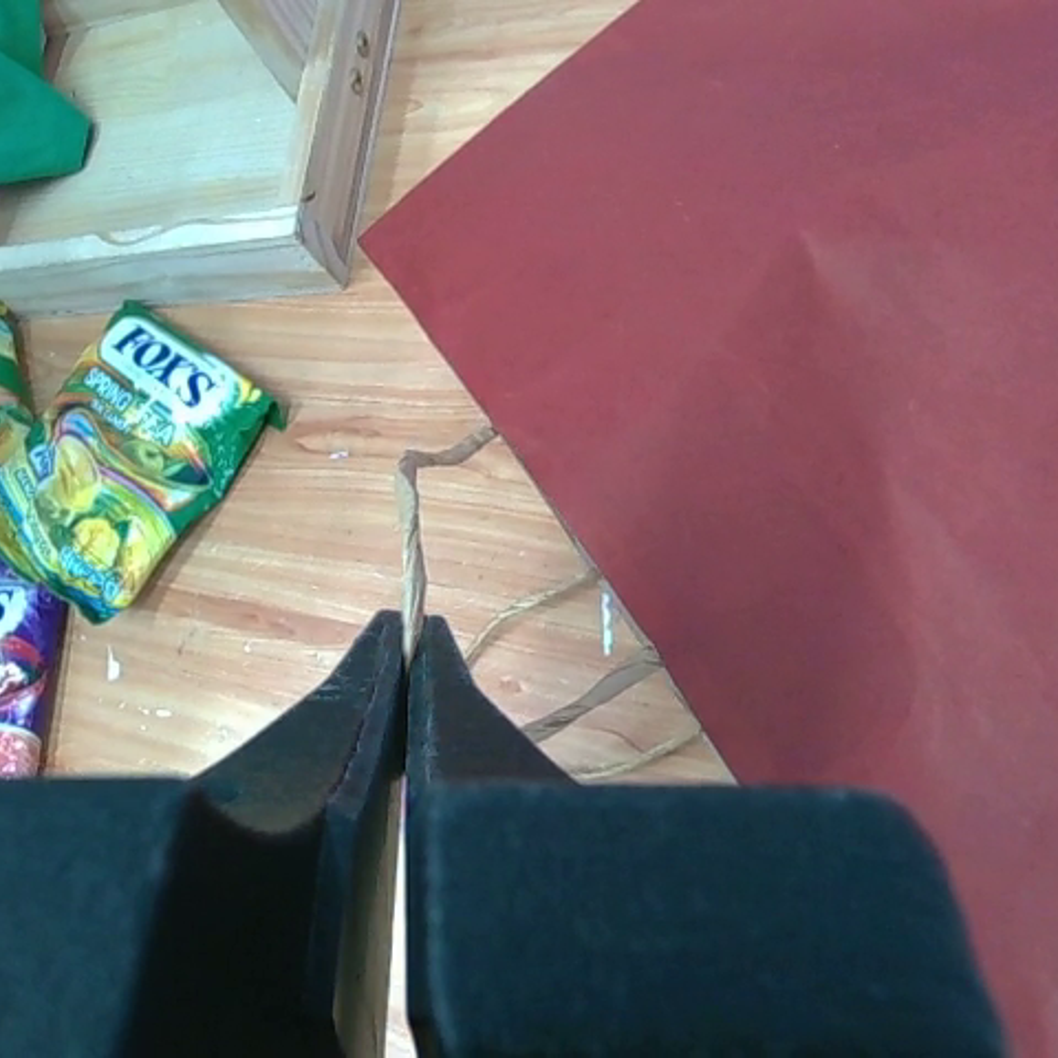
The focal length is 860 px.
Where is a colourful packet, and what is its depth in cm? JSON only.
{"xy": [153, 424], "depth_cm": 43.6}
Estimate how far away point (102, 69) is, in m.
0.570
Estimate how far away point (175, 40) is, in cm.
55.0
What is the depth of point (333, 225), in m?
0.434
